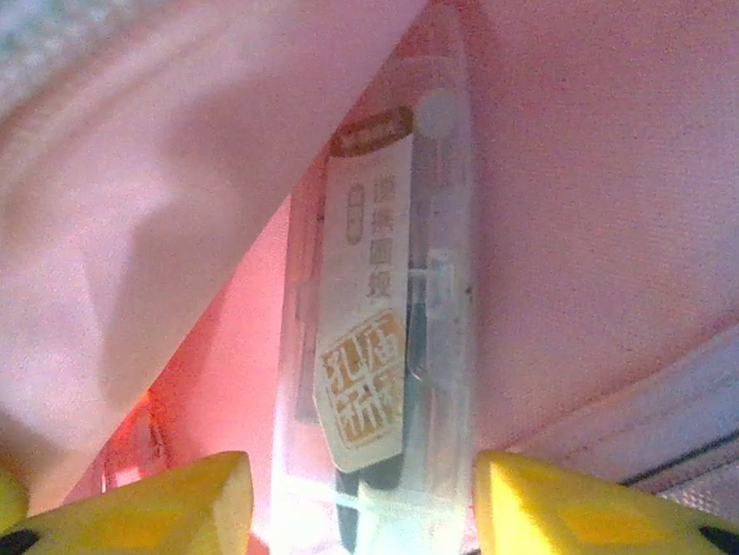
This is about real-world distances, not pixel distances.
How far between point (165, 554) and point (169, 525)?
10 mm

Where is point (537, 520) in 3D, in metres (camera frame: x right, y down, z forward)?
(0.022, 0.031, 0.064)

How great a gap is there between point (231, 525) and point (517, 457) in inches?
1.87

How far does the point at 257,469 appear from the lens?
5.10 inches

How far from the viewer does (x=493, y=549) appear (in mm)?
79

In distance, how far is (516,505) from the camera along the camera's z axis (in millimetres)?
69

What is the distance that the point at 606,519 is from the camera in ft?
0.227

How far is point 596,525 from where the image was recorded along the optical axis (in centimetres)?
6.9

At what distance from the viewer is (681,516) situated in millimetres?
65

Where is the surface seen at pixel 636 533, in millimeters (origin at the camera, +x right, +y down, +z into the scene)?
(34, 33, 64)

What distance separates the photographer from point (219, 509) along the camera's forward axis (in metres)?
0.070

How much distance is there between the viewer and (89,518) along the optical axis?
0.216 feet

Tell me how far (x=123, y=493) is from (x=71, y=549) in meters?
0.014

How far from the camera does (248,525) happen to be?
85 mm

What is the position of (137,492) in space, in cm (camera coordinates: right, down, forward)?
(-3.4, 3.2, 7.3)
